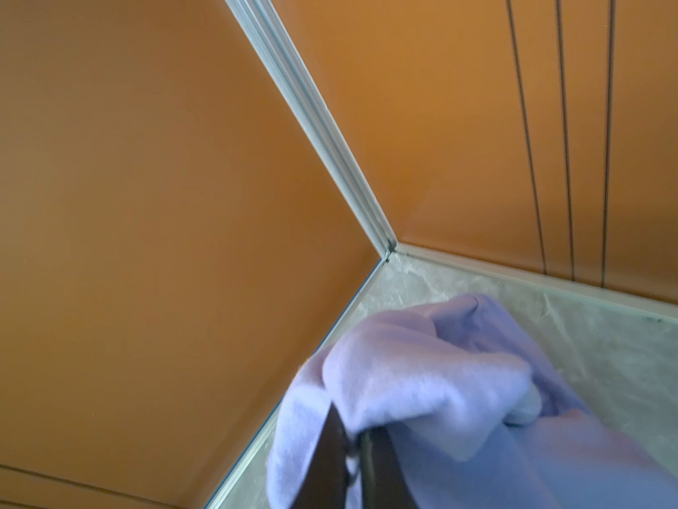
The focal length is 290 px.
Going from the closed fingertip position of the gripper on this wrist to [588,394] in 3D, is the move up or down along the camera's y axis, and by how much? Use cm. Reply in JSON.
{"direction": "down", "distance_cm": 10.4}

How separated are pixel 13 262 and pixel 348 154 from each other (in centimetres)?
49.0

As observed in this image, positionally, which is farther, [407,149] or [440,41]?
[407,149]

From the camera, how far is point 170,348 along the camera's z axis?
1.543ft

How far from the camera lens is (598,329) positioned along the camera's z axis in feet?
1.165

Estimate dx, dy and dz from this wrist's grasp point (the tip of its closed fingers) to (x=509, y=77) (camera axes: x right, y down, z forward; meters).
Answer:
(0.177, -0.223, 0.193)

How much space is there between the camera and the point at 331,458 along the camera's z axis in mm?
69

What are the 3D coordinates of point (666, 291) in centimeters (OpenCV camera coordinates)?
(41.5, 4.4, 34.1)

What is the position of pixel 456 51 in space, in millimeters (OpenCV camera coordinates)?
(131, -211, 304)

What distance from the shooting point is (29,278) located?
0.359 metres

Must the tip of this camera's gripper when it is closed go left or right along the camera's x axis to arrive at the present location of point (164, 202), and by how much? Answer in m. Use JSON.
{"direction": "left", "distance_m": 0.253}

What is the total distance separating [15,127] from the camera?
1.067 feet

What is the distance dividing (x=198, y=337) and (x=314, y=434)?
1.498ft

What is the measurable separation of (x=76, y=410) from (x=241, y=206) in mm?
346

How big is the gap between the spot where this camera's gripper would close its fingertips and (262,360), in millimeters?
524

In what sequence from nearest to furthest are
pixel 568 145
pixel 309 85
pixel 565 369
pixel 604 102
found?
pixel 604 102, pixel 568 145, pixel 565 369, pixel 309 85

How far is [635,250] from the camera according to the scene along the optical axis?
33.1 cm

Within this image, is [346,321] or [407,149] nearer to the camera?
[407,149]

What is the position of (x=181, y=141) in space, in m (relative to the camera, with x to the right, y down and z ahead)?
(-0.224, -0.153, 0.418)

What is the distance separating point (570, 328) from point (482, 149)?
0.256 m

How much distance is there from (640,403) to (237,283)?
55.7 centimetres

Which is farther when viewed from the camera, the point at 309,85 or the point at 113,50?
the point at 309,85

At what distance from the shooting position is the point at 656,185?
271mm

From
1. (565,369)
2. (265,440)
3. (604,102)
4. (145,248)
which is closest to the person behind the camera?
(604,102)

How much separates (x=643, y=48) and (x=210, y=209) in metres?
0.518

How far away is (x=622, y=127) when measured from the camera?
255 millimetres

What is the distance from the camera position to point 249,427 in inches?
23.23
